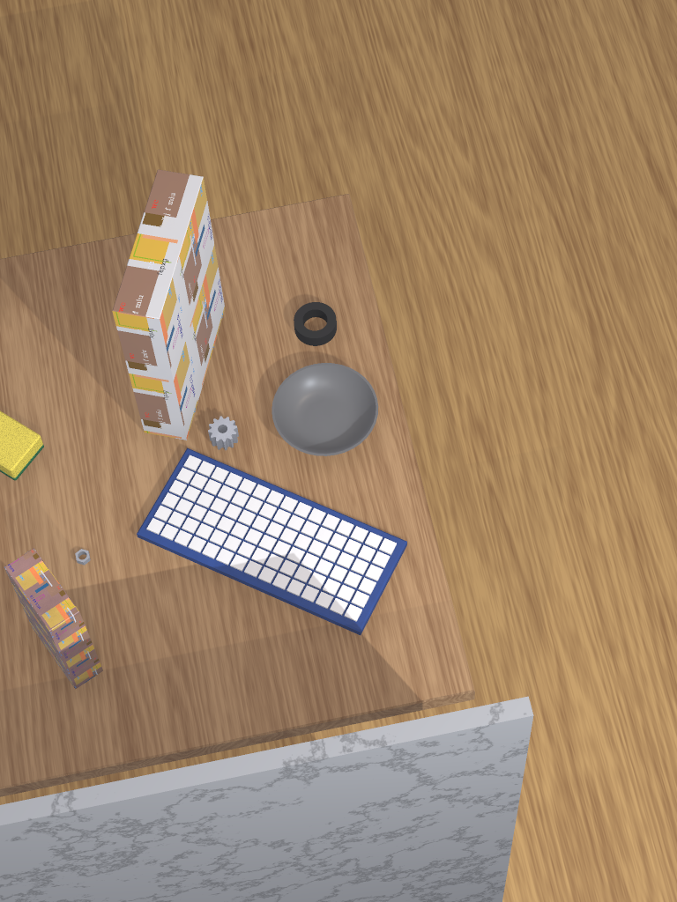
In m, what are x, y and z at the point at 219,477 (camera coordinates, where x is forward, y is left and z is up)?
(2.314, 0.145, -0.033)

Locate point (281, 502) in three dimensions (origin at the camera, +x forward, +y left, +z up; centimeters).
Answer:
(229.9, 6.9, -6.3)

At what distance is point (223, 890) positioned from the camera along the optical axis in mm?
2139

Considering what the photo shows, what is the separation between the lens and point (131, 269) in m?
2.134

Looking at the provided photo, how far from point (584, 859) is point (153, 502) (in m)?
0.920

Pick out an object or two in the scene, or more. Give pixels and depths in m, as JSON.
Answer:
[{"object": "keyboard", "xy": [273, 541], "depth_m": 2.272}]

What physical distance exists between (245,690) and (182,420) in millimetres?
345

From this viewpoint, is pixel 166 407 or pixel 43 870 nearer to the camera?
pixel 43 870

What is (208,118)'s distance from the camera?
343.6 centimetres

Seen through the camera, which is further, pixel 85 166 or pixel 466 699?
pixel 85 166

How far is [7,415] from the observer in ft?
7.719

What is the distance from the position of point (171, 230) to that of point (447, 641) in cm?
57.7

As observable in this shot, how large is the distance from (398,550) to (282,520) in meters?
0.145

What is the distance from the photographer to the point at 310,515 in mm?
2286

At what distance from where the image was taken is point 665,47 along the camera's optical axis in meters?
3.476

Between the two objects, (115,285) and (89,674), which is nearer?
(89,674)

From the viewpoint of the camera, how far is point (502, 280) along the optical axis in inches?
128.05

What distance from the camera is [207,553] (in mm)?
2267
